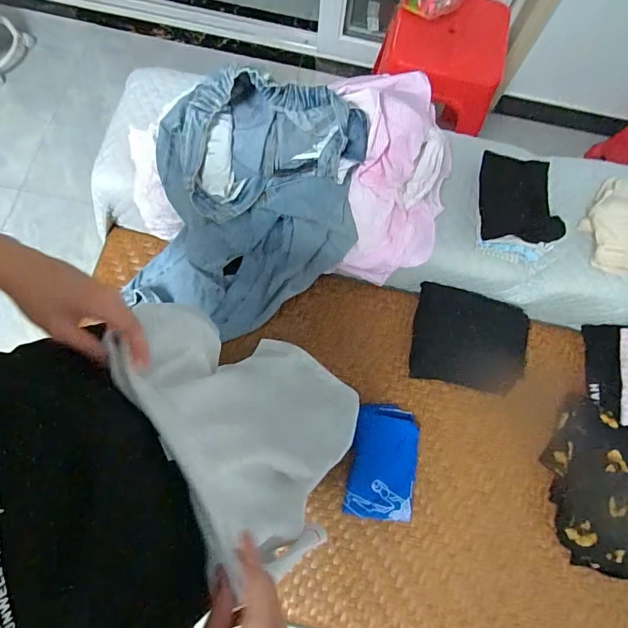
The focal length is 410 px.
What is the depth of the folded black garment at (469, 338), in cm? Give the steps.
Edge pixels: (412, 328), (526, 350)
Actual span ≈ 24.9 cm
Apparent span = √((526 − 412)² + (350 − 328)²) = 116 px
Distance = focal length × actual span ÷ apparent span = 410 × 24.9 ÷ 116 = 88.0 cm
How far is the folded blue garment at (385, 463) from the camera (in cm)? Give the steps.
Edge pixels: (391, 405), (375, 520)
Actual span ≈ 22.8 cm
Apparent span = √((391 − 375)² + (520 − 405)²) = 116 px
Distance = focal length × actual span ÷ apparent span = 410 × 22.8 ÷ 116 = 80.6 cm
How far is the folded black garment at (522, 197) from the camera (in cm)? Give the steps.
Edge pixels: (526, 160), (527, 243)
Actual span ≈ 15.7 cm
Apparent span = √((527 − 526)² + (243 − 160)²) = 83 px
Distance = focal length × actual span ÷ apparent span = 410 × 15.7 ÷ 83 = 77.6 cm
